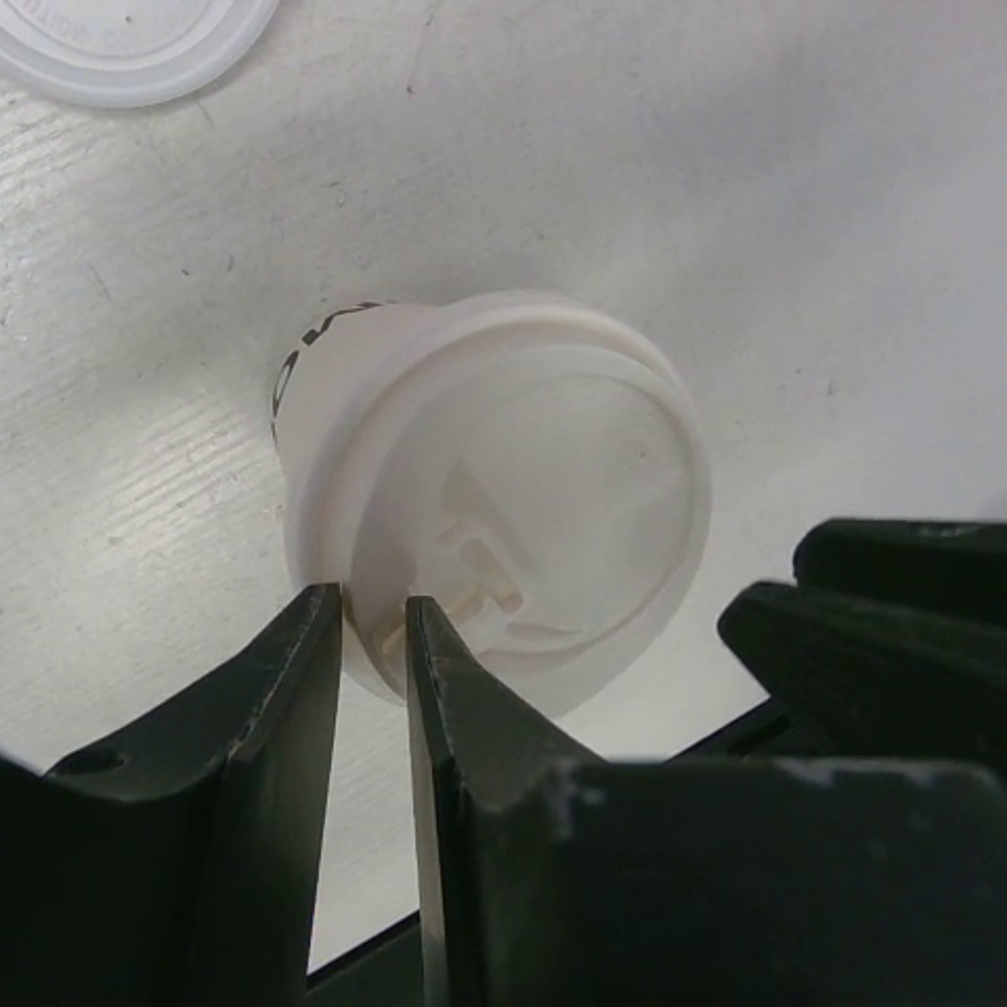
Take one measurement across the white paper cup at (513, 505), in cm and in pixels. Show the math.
Actual size ≈ 8.4 cm
Edge pixels: (286, 525), (708, 488)
Apparent size = √((708 − 286)² + (525 − 488)²) = 424 px
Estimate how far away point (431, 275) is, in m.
0.253
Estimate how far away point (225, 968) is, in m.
0.069
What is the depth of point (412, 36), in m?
0.227
